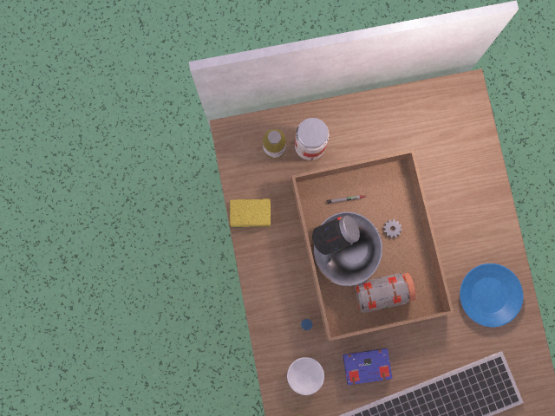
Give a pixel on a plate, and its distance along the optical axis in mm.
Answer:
(491, 295), 1957 mm

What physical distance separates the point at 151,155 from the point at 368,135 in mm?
1061

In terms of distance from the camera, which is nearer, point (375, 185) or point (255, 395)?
point (375, 185)

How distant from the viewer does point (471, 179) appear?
200.0cm

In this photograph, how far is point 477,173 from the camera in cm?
200.2

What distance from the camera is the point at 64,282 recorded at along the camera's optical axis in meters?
2.772

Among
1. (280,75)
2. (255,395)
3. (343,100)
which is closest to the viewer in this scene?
(280,75)

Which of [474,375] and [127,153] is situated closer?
[474,375]

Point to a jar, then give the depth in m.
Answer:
(385, 292), 1.884 m

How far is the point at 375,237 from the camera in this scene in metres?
1.915

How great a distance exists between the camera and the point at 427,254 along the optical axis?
1.971 m

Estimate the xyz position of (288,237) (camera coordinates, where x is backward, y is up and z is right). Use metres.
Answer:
(-1.979, -0.074, 0.027)

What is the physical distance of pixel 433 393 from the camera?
191.2cm

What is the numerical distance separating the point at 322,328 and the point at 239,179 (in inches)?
16.47

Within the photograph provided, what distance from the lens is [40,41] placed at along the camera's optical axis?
9.486 ft

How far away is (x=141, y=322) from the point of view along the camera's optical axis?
275.4 cm

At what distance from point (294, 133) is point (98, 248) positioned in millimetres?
1070

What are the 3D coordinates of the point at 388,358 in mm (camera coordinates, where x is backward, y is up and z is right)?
(-1907, -357, 262)

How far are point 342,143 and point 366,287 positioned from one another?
37.1cm
